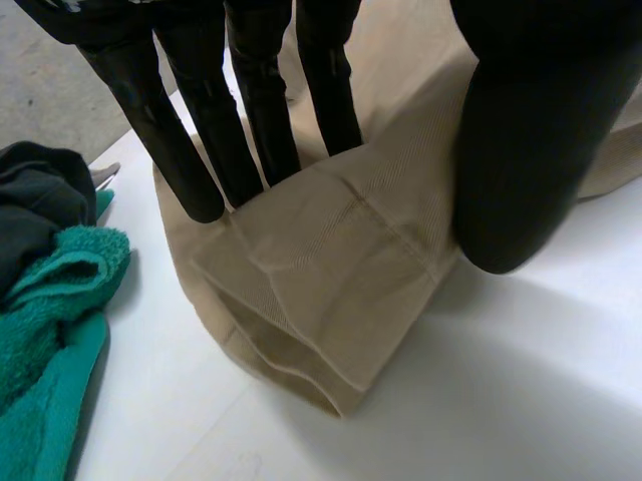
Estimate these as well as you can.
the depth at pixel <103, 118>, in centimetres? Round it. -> 56 centimetres
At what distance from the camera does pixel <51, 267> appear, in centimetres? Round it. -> 21 centimetres
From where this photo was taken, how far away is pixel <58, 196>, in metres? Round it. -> 0.25 metres
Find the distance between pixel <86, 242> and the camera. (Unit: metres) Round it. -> 0.23 metres
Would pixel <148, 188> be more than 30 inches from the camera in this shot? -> no
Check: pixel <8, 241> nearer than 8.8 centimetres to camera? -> no
